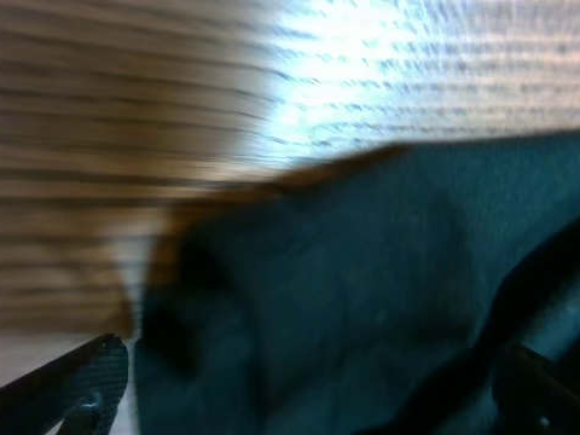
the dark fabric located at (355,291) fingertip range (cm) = 2.1
